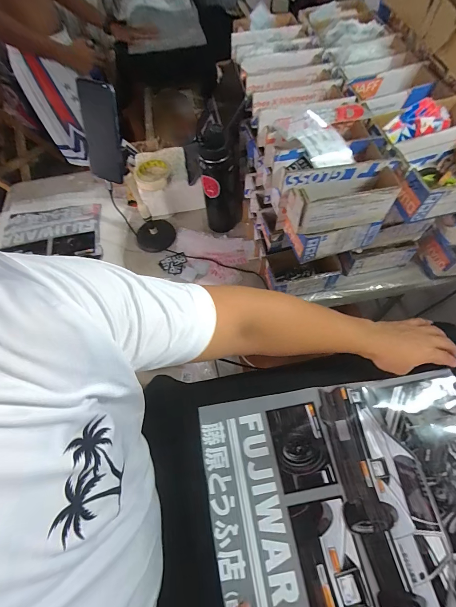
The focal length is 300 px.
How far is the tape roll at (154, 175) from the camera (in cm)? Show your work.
Edge pixels: (134, 174), (170, 174)
True size: about 9.4 cm
Apparent size = 170 - 134 = 36 px
Depth = focal length * true size / apparent size = 300 * 9.4 / 36 = 78.3 cm
